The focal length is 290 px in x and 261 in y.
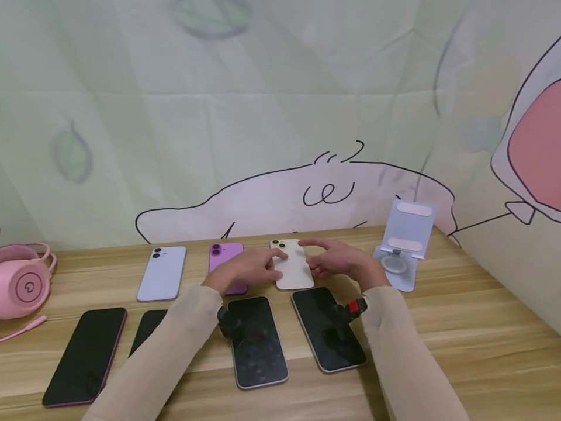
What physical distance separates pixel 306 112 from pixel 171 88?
23.0cm

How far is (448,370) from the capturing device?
0.418 m

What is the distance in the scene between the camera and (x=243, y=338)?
16.60 inches

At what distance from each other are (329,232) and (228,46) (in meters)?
0.469

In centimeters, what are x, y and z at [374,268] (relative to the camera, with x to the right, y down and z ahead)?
(13.5, 9.3, 42.7)

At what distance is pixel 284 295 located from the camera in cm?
49.8

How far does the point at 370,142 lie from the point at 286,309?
15.07 inches

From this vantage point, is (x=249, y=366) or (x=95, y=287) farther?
(x=95, y=287)

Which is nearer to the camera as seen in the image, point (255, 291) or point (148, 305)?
point (148, 305)

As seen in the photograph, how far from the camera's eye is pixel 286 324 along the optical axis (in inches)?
17.77

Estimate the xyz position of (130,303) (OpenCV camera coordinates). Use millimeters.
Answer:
(-253, 174, 462)

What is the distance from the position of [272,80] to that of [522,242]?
19.77 inches

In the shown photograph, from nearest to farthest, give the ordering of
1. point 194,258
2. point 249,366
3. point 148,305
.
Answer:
1. point 249,366
2. point 148,305
3. point 194,258

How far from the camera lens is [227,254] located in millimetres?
576

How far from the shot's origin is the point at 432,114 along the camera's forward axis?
584 mm

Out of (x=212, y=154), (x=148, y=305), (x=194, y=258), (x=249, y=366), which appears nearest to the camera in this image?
(x=249, y=366)

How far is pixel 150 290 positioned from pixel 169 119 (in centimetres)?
32.8

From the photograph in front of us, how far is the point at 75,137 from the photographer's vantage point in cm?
43.9

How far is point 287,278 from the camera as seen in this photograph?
0.532m

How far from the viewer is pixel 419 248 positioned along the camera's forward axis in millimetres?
528

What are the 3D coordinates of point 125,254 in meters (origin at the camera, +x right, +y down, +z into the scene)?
(-0.316, 0.099, 0.557)

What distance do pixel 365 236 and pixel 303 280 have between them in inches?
8.61
